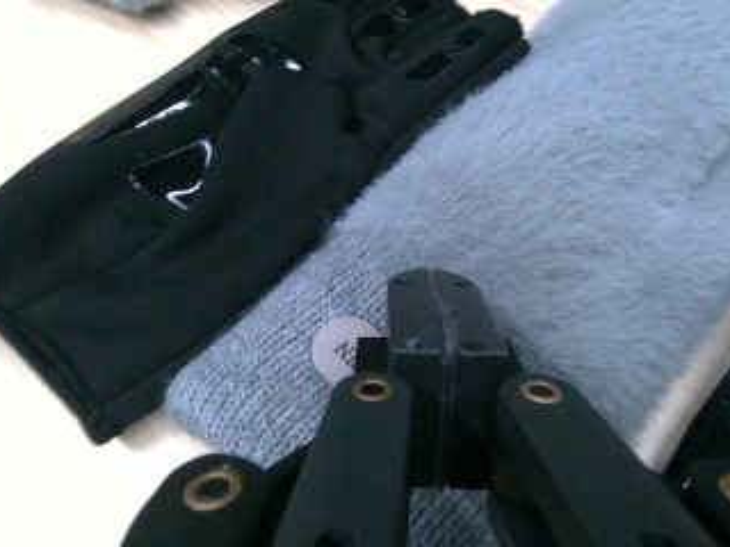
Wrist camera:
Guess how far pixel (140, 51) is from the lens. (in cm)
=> Approx. 20.2cm.
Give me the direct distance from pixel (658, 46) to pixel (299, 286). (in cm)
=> Approx. 14.4cm.
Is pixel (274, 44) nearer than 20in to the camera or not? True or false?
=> True.
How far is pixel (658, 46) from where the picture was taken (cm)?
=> Approx. 16.3cm.
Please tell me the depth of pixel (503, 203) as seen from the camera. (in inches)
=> Approx. 5.2in.
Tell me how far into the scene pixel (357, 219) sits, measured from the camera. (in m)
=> Approx. 0.143m.
